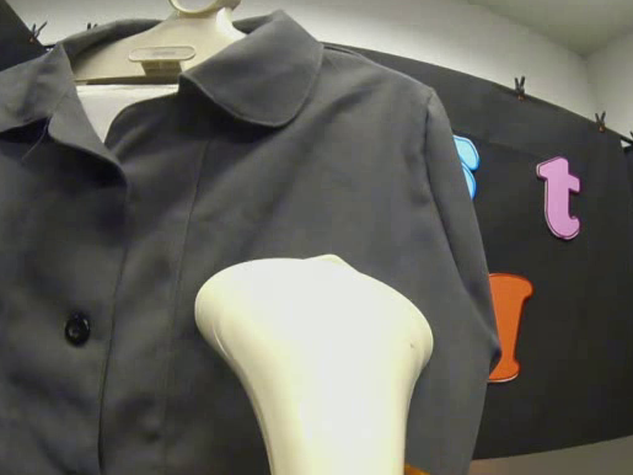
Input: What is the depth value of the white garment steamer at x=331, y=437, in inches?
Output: 4.0 in
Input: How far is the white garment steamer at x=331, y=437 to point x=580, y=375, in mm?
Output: 1227 mm
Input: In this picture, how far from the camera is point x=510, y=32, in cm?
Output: 194.9 cm
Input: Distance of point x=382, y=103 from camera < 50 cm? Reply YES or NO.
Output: YES
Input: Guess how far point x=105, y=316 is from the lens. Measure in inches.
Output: 6.9 in
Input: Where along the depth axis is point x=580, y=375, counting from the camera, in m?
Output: 0.955 m
